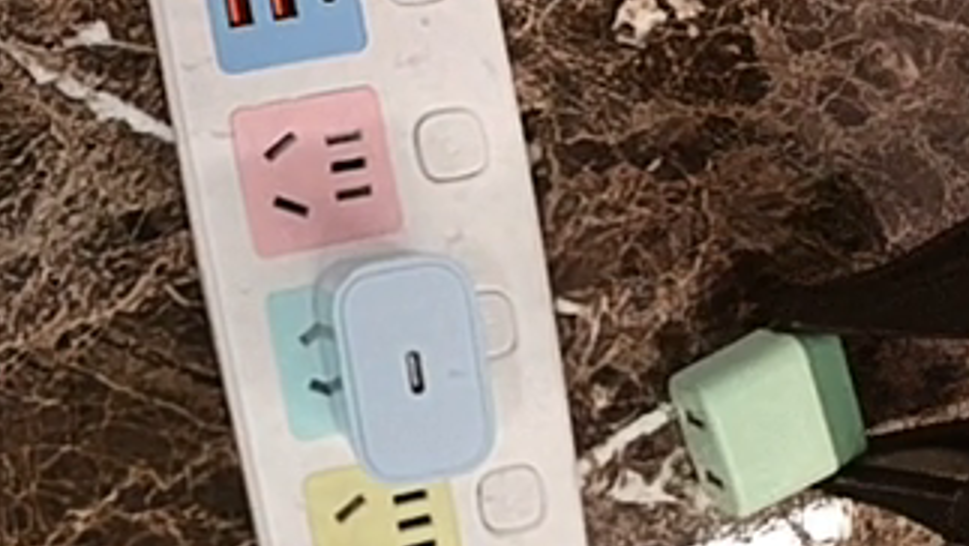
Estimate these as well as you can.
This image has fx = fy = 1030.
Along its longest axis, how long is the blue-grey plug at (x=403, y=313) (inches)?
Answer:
It's 1.7 inches long.
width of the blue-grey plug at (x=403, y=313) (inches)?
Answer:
It measures about 1.1 inches.
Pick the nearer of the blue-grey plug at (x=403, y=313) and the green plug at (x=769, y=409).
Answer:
The blue-grey plug is closest.
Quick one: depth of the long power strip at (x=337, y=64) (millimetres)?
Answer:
Looks like 221 millimetres.
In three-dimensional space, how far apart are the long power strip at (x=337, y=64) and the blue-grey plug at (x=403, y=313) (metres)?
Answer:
I'd say 0.069 metres.
